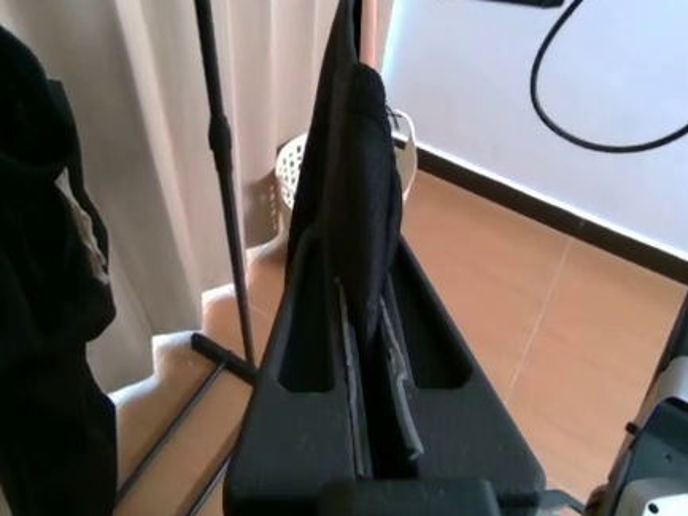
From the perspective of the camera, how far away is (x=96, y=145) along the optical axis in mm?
811

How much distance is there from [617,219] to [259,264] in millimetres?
1123

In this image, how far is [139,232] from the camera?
1031mm

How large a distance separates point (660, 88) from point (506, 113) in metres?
0.41

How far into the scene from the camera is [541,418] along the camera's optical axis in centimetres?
135.6

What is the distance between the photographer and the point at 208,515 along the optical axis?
1.14 m

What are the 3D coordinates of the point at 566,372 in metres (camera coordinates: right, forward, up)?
(0.606, 1.450, -0.314)

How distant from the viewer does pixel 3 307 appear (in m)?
0.34

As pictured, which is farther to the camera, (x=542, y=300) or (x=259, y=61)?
(x=542, y=300)

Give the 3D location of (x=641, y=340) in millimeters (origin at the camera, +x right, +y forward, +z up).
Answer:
(850, 1529, -238)

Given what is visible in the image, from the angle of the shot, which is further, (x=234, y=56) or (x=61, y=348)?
(x=234, y=56)

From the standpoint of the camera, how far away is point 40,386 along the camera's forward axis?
1.204 ft

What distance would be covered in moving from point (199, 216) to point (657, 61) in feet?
3.84

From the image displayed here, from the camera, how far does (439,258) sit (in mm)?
1696

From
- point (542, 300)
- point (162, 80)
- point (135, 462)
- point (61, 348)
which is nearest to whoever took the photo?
point (61, 348)

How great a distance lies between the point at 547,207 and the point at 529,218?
85mm

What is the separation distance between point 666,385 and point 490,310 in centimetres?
108.5

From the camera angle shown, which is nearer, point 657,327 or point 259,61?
point 259,61

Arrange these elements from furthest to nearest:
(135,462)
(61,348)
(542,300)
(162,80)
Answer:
(542,300) > (135,462) > (162,80) > (61,348)

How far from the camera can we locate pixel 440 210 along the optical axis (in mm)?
1837

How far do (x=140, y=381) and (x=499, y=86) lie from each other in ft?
4.32

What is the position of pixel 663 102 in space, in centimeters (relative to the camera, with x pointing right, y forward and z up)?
(80.7, 135.2, 39.5)

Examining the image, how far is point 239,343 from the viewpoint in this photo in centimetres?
142.1
